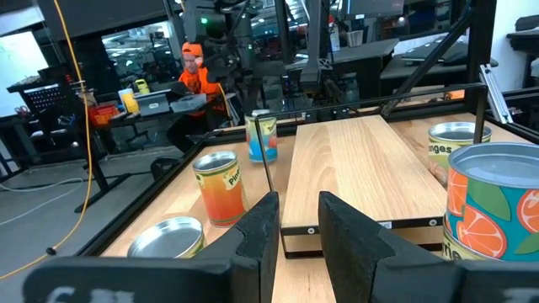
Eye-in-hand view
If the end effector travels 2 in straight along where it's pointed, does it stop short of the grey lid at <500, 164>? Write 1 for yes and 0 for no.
1
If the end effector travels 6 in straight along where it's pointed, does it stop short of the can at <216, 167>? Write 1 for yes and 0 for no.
1
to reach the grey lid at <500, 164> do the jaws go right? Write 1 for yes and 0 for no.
1
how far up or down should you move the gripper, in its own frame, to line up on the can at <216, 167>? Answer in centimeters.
It's 9.4 cm down.
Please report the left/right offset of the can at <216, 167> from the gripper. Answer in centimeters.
About 9.0 cm to the left.
